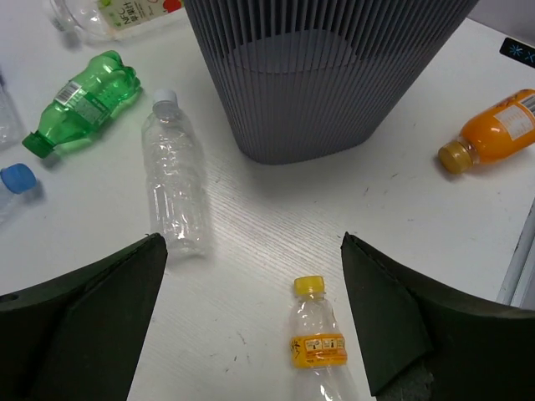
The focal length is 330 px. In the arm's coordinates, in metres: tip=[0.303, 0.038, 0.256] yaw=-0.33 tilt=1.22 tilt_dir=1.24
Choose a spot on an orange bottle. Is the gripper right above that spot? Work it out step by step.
Orange bottle: at (500, 131)
Going straight down, the gripper lands at: (261, 287)
Gap right in the image ≈ 0.269 m
Gap up in the image ≈ 0.168 m
Image right, in the arm's axes = (cos(yaw), sin(yaw)) = (cos(-0.33), sin(-0.33)) = (0.946, -0.324)
Image up, in the arm's axes = (-sin(yaw), cos(yaw)) = (0.324, 0.946)
Move = gap right × image right + gap up × image up = 0.269 × (0.946, -0.324) + 0.168 × (0.324, 0.946) = (0.309, 0.072) m
Goal = tip + move = (0.303, 0.038) + (0.309, 0.072) = (0.612, 0.110) m
Distance to move = √(0.309² + 0.072²) = 0.317 m
Lined up (within 0.02 m)? 0.317 ≥ 0.02, so no
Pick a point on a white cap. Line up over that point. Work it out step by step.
White cap: at (162, 95)
Going straight down, the gripper lands at: (261, 287)
Gap right in the image ≈ -0.126 m
Gap up in the image ≈ 0.229 m
Image right, in the arm's axes = (cos(yaw), sin(yaw)) = (cos(-0.33), sin(-0.33)) = (0.946, -0.324)
Image up, in the arm's axes = (-sin(yaw), cos(yaw)) = (0.324, 0.946)
Move = gap right × image right + gap up × image up = -0.126 × (0.946, -0.324) + 0.229 × (0.324, 0.946) = (-0.045, 0.257) m
Goal = tip + move = (0.303, 0.038) + (-0.045, 0.257) = (0.258, 0.295) m
Distance to move = √((-0.045)² + 0.257²) = 0.261 m
Already lined up (within 0.02 m)? 0.261 ≥ 0.02, so no
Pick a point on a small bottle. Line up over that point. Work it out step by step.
Small bottle: at (171, 150)
Going straight down, the gripper lands at: (261, 287)
Gap right in the image ≈ -0.117 m
Gap up in the image ≈ 0.169 m
Image right, in the arm's axes = (cos(yaw), sin(yaw)) = (cos(-0.33), sin(-0.33)) = (0.946, -0.324)
Image up, in the arm's axes = (-sin(yaw), cos(yaw)) = (0.324, 0.946)
Move = gap right × image right + gap up × image up = -0.117 × (0.946, -0.324) + 0.169 × (0.324, 0.946) = (-0.056, 0.198) m
Goal = tip + move = (0.303, 0.038) + (-0.056, 0.198) = (0.247, 0.236) m
Distance to move = √((-0.056)² + 0.198²) = 0.206 m
Already lined up (within 0.02 m)? 0.206 ≥ 0.02, so no
